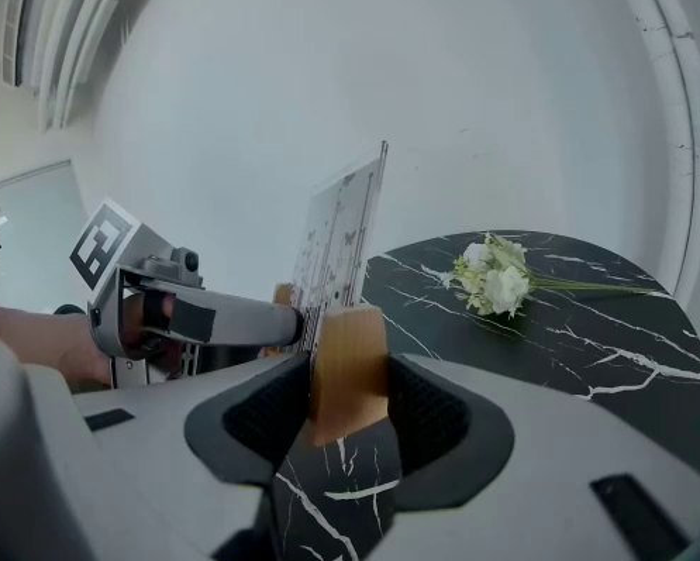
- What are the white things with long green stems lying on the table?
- They are white flowers, lying on the dark table.
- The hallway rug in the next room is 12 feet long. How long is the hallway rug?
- 12 feet
- What's the depth of pixel <304, 107> in this frame, in inches? Tell me briefly.
- 20.6 inches.
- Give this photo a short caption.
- Gripper holding a clear panel's wooden base
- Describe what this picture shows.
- A gripper holds a wooden piece attached to a clear patterned panel above a black marbled table with white flowers on it, while another device with a black-and-white square marker is at the left.
- In this picture, how far from the camera is pixel <416, 382>, in inches? Tell me briefly.
- Roughly 3.6 inches from the viewpoint.
- Roughly how far is pixel <330, 365> from the pane at <340, 243> in the actual scene, in inches? Tell me briefly.
- ~2.5 inches
- The pane at <340, 243> is how far from the camera, in inches? Answer in a sentence.
- It's roughly 4.6 inches from the lens.
